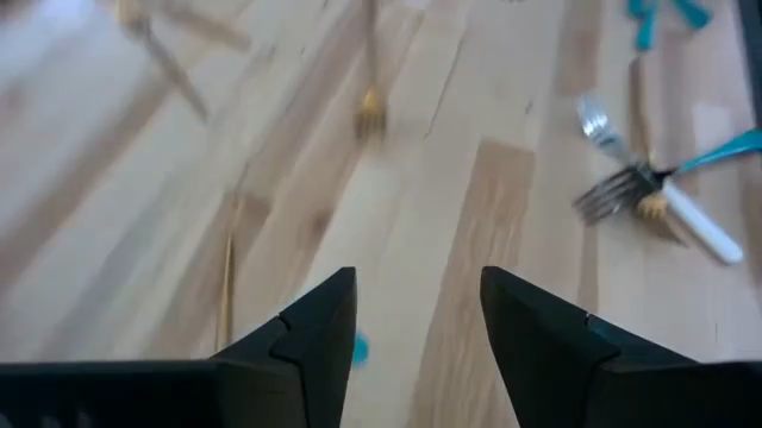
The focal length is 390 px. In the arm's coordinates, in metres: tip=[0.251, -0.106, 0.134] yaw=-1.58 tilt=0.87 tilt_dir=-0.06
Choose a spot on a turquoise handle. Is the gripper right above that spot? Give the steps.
Turquoise handle: pixel (736, 143)
Where the gripper would land: (388, 366)
Gap right in the picture ≈ 0.298 m
Gap up in the picture ≈ 0.181 m
Picture right, in the arm's axes = (cos(yaw), sin(yaw)) = (cos(-1.58), sin(-1.58)) = (-0.009, -1.000)
Picture up, in the arm's axes = (-sin(yaw), cos(yaw)) = (1.000, -0.009)
Move = gap right × picture right + gap up × picture up = 0.298 × (-0.009, -1.000) + 0.181 × (1.000, -0.009) = (0.178, -0.300) m
Goal = tip + move = (0.251, -0.106) + (0.178, -0.300) = (0.429, -0.406) m
Length of the move = √(0.178² + (-0.300)²) = 0.349 m
Lined up (within 0.02 m)? 0.349 ≥ 0.02, so no
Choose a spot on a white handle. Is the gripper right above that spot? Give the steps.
White handle: pixel (686, 209)
Where the gripper would land: (388, 366)
Gap right in the picture ≈ 0.224 m
Gap up in the picture ≈ 0.111 m
Picture right, in the arm's axes = (cos(yaw), sin(yaw)) = (cos(-1.58), sin(-1.58)) = (-0.009, -1.000)
Picture up, in the arm's axes = (-sin(yaw), cos(yaw)) = (1.000, -0.009)
Move = gap right × picture right + gap up × picture up = 0.224 × (-0.009, -1.000) + 0.111 × (1.000, -0.009) = (0.109, -0.225) m
Goal = tip + move = (0.251, -0.106) + (0.109, -0.225) = (0.360, -0.331) m
Length of the move = √(0.109² + (-0.225)²) = 0.250 m
Lined up (within 0.02 m)? 0.250 ≥ 0.02, so no
